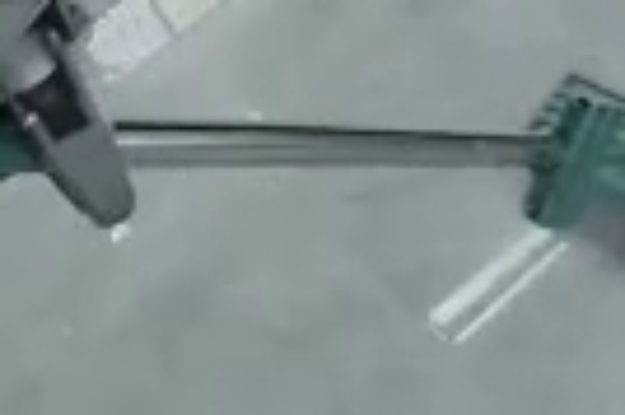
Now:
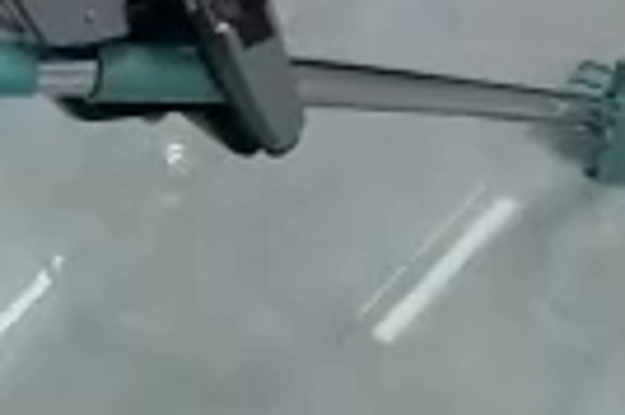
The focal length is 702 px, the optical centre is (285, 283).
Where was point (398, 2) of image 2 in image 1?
out of view
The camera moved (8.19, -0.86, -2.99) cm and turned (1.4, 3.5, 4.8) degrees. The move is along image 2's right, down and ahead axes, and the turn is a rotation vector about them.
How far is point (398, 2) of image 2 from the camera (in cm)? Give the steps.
Same point in image 1: out of view, so can't triangulate
Depth by eye ≈ 109.8 cm
